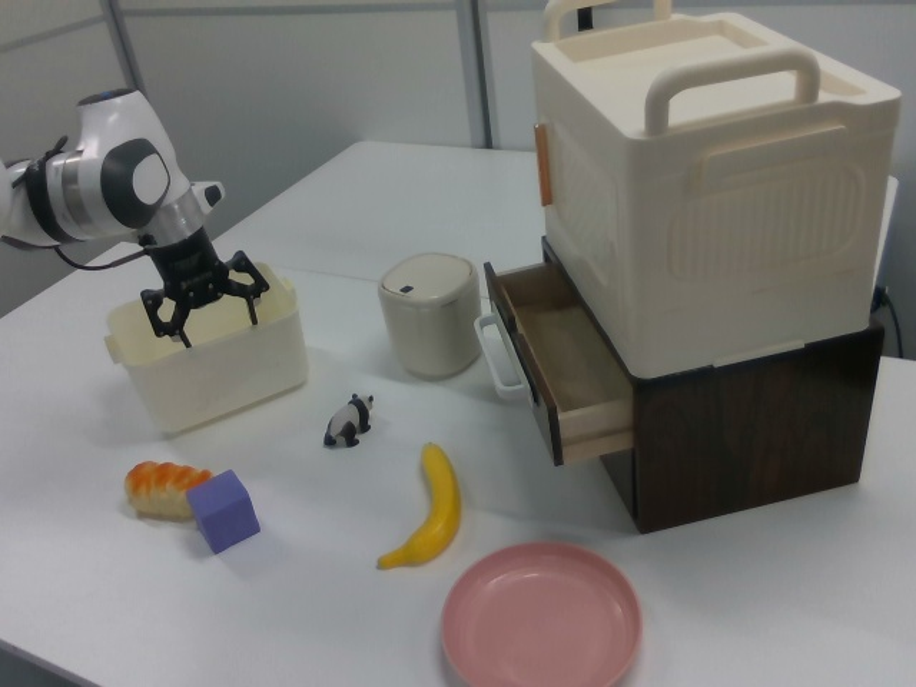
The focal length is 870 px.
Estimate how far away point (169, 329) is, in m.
1.136
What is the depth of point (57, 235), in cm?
94.6
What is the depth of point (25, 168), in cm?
93.7
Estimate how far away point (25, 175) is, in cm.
93.0
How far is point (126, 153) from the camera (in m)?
0.932
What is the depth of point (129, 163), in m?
0.925
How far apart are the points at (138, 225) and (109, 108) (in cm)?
13.2
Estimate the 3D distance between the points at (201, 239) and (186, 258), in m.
0.030
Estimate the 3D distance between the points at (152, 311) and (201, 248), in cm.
10.9
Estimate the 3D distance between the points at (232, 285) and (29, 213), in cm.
28.1
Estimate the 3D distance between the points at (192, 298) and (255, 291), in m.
0.083
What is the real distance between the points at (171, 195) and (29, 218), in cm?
15.9
